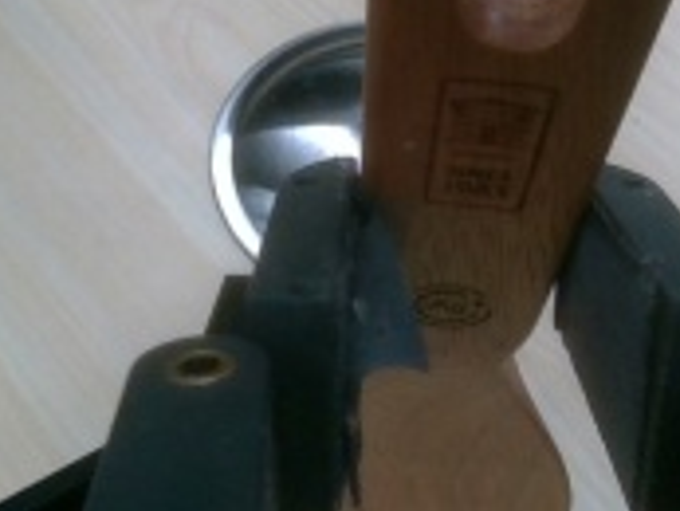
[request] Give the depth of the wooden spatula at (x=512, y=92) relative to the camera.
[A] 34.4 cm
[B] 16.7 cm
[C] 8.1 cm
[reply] C
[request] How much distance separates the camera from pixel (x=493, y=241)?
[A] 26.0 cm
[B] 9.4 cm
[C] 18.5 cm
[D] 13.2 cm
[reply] B
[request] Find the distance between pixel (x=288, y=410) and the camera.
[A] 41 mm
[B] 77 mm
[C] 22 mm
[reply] B
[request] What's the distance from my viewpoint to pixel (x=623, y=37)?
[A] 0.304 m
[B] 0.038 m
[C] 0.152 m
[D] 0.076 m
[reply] D
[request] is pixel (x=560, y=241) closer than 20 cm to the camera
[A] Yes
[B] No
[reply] A
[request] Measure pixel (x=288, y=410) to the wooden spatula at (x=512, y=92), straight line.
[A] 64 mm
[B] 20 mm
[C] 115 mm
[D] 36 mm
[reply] D
